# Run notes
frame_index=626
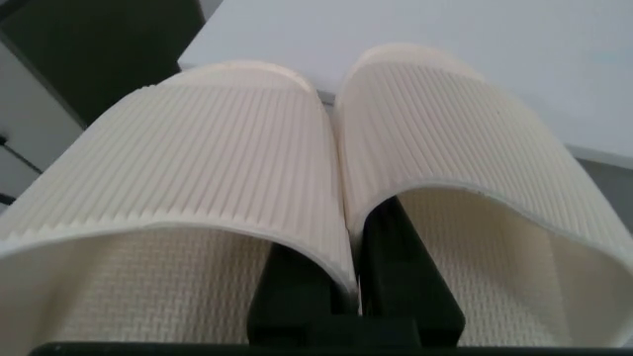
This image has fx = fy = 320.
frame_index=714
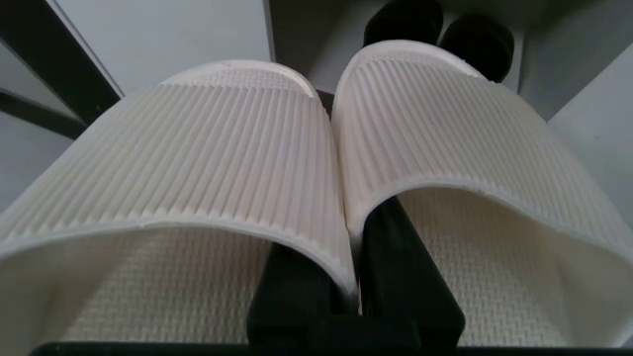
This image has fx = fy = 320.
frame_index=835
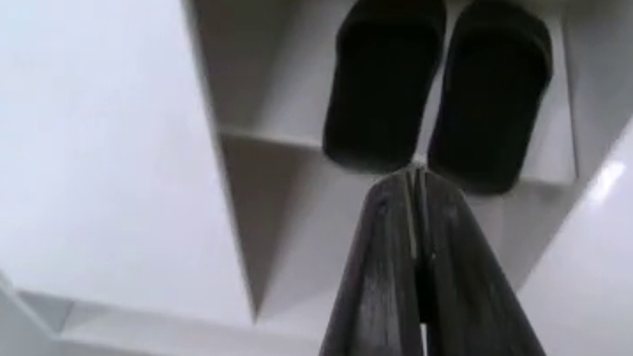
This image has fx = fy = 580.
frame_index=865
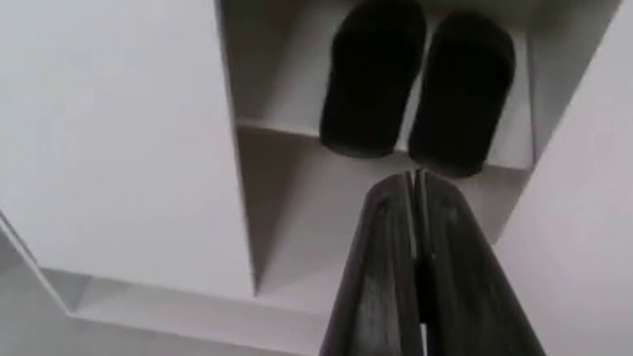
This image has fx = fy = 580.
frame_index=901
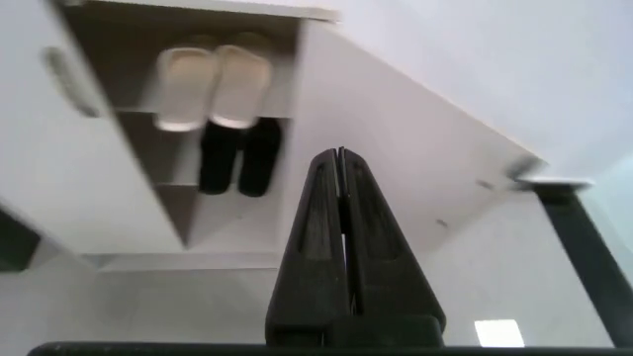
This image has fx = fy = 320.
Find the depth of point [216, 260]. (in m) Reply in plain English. The distance from the camera to point [216, 260] is 0.942 meters.
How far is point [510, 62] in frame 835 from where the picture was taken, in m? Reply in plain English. Point [510, 62] in frame 835 sits 0.463 meters from the camera.
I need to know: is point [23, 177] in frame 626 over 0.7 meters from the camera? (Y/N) N
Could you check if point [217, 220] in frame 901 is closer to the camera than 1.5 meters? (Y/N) Y
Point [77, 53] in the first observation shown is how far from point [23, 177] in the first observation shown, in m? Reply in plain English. The direct distance between point [23, 177] in the first observation shown and point [77, 53] in the first observation shown works out to 0.174 meters.
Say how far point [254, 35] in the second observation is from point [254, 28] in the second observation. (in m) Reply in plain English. The estimated distance from point [254, 28] in the second observation to point [254, 35] in the second observation is 0.008 meters.
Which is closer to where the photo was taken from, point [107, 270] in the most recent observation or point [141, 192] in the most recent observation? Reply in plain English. Depth-wise, of point [107, 270] in the most recent observation and point [141, 192] in the most recent observation, the nearer is point [141, 192] in the most recent observation.
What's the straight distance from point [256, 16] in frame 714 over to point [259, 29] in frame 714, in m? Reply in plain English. Straight-line distance, point [256, 16] in frame 714 to point [259, 29] in frame 714: 0.014 meters.
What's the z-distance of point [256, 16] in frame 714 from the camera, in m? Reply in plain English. The depth of point [256, 16] in frame 714 is 0.345 meters.
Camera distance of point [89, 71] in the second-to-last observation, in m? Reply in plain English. Measured from the camera, point [89, 71] in the second-to-last observation is 0.486 meters away.
